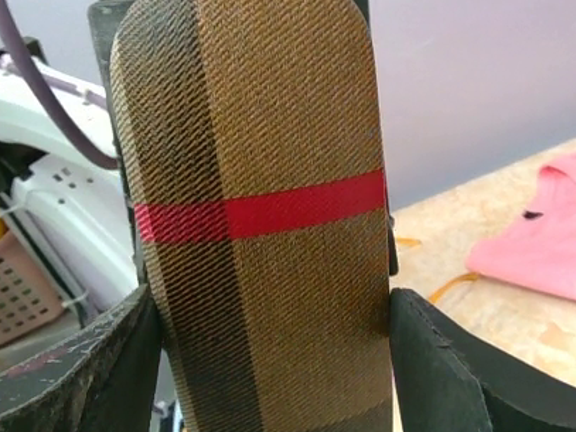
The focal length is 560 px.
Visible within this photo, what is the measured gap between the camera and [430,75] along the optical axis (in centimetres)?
79.1

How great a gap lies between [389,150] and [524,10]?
0.266 metres

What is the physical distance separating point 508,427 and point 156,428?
0.629 m

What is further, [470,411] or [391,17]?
[391,17]

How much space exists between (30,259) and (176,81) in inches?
32.74

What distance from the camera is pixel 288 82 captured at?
119 millimetres

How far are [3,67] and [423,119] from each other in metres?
0.569

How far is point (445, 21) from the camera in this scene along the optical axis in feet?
2.483

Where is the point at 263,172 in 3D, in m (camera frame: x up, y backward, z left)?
(0.010, -0.123, 0.005)

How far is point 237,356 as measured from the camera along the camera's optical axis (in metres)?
0.134

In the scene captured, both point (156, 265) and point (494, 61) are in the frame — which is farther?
point (494, 61)

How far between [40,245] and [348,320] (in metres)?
0.785

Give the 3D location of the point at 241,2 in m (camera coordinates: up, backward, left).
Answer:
(0.044, -0.114, 0.010)

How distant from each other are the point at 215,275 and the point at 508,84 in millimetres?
787

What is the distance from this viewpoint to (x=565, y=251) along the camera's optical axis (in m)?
0.586

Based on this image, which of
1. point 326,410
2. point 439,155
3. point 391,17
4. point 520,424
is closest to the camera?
point 520,424

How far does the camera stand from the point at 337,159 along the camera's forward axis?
0.415ft

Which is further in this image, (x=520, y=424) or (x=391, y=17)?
(x=391, y=17)

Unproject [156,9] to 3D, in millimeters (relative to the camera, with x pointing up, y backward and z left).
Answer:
(43, -115, 27)

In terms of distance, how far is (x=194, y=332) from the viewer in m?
0.133

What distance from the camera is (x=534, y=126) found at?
2.755 ft

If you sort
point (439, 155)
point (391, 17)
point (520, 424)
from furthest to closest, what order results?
point (439, 155)
point (391, 17)
point (520, 424)

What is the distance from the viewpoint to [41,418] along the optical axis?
72mm
